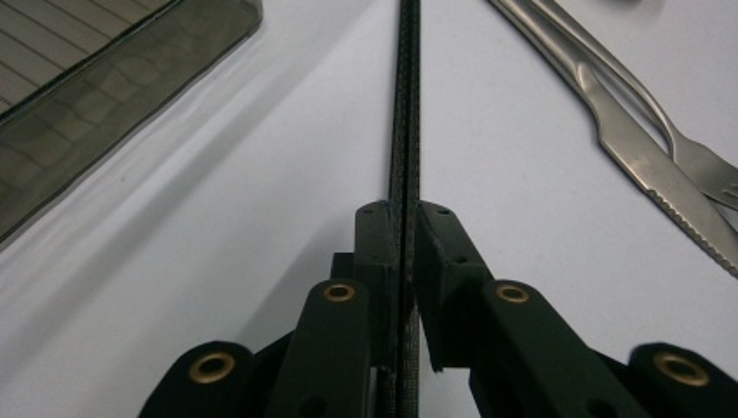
Euclidean the point at (383, 209)–the thin black chopsticks at (404, 131) - 2 inches.
the point at (441, 105) to the point at (623, 262) dist - 3 inches.
the point at (705, 375) to the point at (585, 337) straight line - 3 inches.
sensor-to-thin black chopsticks at (404, 131) distance - 6 inches.
